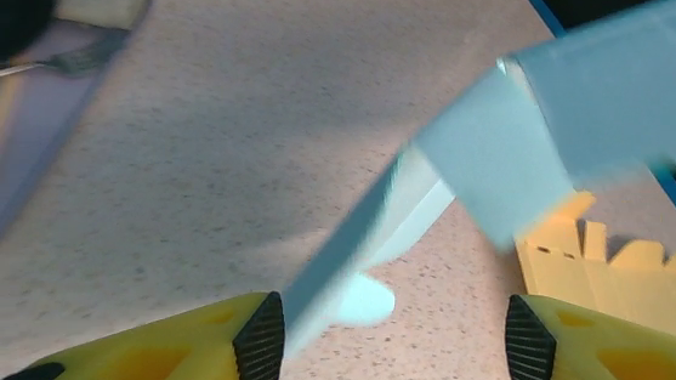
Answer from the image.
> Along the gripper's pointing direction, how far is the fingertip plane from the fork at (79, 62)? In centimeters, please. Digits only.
30.3
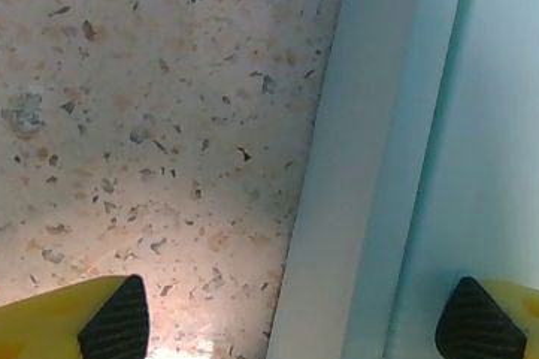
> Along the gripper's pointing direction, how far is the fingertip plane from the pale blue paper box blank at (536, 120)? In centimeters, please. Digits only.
1.7
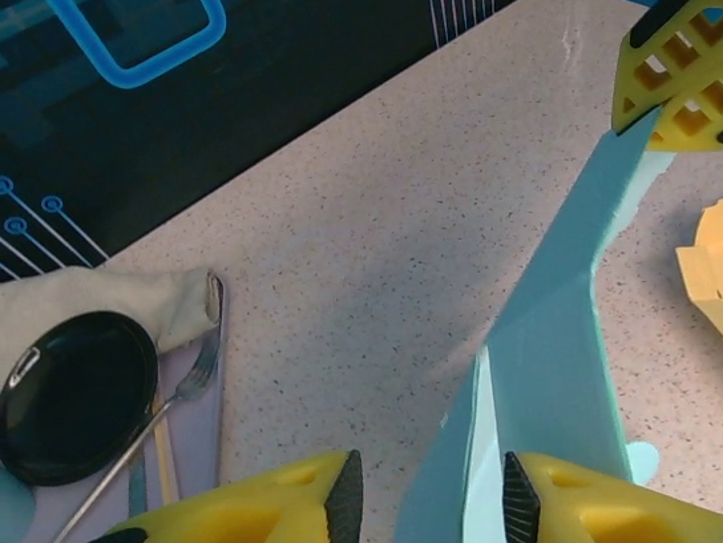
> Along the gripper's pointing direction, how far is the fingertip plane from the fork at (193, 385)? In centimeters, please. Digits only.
29.2
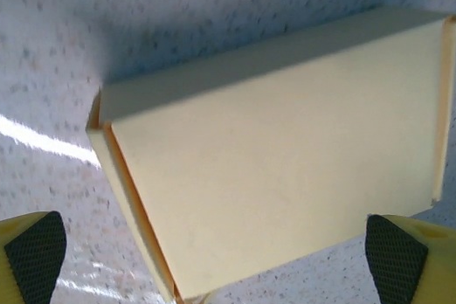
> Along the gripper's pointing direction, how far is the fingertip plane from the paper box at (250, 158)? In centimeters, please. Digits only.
4.8
